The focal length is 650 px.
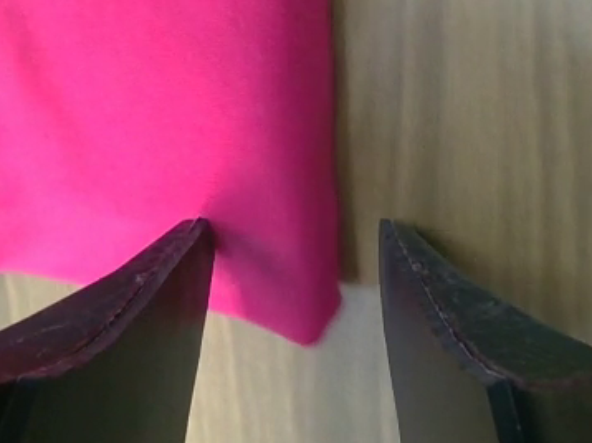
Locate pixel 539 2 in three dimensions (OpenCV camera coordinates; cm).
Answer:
(4.7, -4.2, 11.9)

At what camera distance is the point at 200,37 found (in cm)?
14.3

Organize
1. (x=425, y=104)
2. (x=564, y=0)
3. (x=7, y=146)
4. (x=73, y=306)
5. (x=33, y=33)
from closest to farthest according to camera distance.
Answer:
1. (x=73, y=306)
2. (x=564, y=0)
3. (x=425, y=104)
4. (x=33, y=33)
5. (x=7, y=146)

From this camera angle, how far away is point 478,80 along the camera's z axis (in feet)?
0.425

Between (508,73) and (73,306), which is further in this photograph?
(508,73)

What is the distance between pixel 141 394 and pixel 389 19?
0.292 feet

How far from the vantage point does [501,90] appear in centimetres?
12.8

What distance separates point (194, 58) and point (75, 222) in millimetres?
67

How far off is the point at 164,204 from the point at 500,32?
0.092 m

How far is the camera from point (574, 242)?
0.130 meters

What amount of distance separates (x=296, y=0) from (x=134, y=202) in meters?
0.070

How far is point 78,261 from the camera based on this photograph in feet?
0.637

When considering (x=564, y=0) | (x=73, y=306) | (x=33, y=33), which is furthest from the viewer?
(x=33, y=33)

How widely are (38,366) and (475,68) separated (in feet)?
0.321

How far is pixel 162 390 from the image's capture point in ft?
0.362

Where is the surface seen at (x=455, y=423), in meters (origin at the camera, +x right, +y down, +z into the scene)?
(0.017, 0.022, 0.072)

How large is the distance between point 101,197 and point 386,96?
0.273 feet

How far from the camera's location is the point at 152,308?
10.3cm

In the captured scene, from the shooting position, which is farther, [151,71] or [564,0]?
[151,71]

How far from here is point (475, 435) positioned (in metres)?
0.063

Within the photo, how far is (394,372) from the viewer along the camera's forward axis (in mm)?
126

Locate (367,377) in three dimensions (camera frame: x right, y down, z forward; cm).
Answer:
(1.8, 3.9, 16.7)

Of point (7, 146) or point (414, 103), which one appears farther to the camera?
point (7, 146)
